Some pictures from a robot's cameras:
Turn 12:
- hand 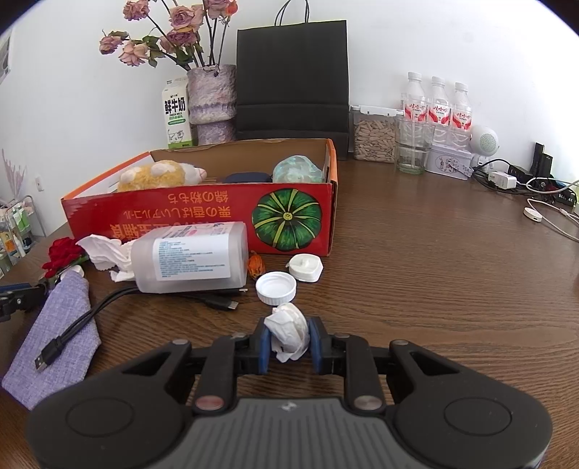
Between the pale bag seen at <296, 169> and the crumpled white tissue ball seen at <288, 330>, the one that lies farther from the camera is the pale bag.
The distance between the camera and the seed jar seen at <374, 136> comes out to 515 millimeters.
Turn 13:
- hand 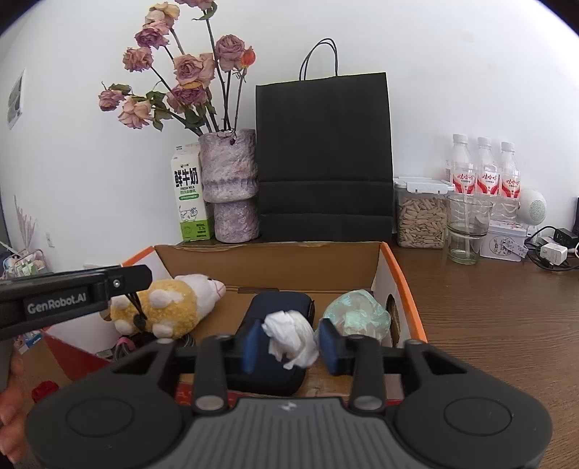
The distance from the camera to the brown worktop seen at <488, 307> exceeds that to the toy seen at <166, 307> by 43 millimeters.
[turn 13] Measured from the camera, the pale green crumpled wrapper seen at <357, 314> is 207 millimeters away.
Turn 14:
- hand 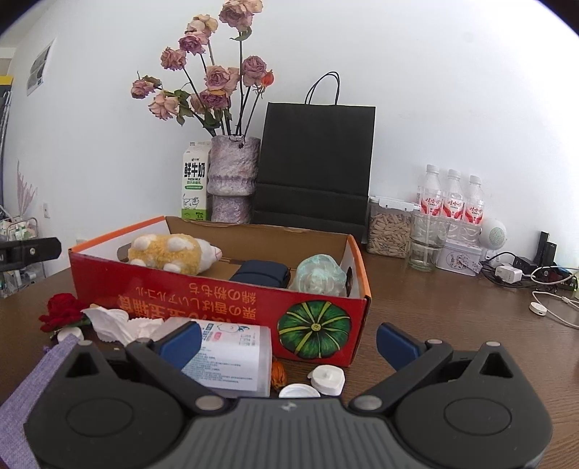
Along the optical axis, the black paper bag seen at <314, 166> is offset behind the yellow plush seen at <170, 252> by 255 millimeters.
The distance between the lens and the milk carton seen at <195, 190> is 663 millimeters.
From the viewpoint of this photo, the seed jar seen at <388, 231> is 559 millimeters away.
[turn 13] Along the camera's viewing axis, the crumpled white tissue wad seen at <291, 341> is 118 millimeters out.
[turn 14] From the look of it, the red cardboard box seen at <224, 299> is 214 millimeters from the camera.
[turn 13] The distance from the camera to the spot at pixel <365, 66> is 445 millimeters.
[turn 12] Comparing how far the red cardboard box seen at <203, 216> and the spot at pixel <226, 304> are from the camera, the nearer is the spot at pixel <226, 304>.
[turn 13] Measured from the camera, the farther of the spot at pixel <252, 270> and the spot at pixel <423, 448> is the spot at pixel <252, 270>.
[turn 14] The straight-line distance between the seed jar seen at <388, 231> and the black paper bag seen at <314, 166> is 215 millimeters.
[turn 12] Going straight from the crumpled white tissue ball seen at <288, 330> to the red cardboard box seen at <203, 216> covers 154 millimeters.
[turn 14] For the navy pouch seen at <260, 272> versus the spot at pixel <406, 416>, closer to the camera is the spot at pixel <406, 416>.
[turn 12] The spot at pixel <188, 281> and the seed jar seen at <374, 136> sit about 506 millimeters from each other.
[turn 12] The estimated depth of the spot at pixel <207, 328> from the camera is 179 millimeters.
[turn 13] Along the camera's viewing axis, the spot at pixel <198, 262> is 367 millimeters out.
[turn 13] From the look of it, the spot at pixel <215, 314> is 321 millimeters from the camera.
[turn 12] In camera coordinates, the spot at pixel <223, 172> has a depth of 436 millimeters.
